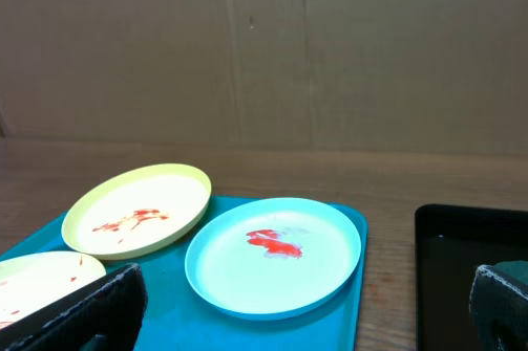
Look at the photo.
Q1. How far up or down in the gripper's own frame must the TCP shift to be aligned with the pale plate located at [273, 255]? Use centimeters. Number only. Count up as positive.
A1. -18.1

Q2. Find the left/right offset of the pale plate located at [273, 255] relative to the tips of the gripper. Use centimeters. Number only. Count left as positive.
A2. +3.8

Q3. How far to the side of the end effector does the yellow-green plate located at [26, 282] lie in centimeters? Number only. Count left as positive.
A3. +30.0

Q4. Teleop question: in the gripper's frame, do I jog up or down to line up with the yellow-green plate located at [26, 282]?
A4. down

